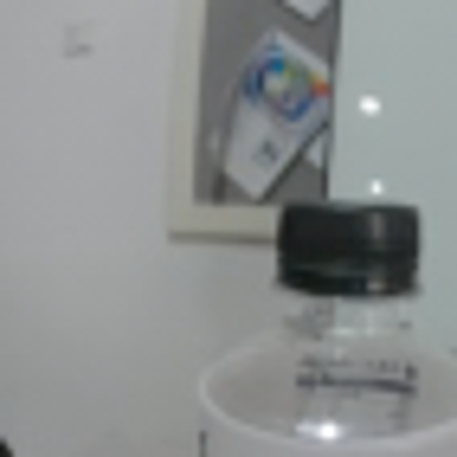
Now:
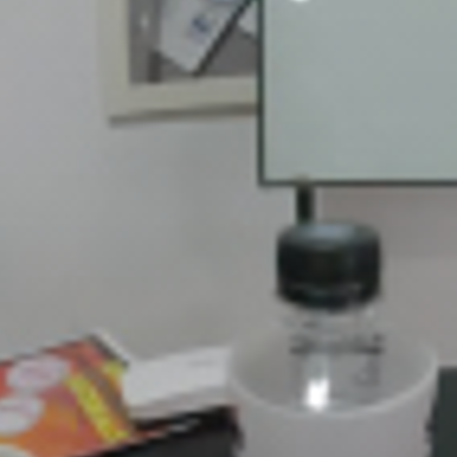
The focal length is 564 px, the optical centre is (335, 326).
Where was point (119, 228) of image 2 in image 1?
[169, 343]
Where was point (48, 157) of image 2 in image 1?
[106, 261]
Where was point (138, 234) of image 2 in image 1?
[187, 352]
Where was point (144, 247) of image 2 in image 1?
[192, 365]
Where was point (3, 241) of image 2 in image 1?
[52, 334]
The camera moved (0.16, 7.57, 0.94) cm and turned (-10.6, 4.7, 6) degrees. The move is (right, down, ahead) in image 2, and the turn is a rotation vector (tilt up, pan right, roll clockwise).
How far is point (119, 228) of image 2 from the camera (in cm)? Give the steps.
Same point in image 1: (169, 343)
Lens distortion: too large to triangulate
Depth: about 116.1 cm
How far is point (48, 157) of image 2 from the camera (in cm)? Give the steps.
Same point in image 1: (106, 261)
Lens distortion: too large to triangulate
Depth: about 108.8 cm
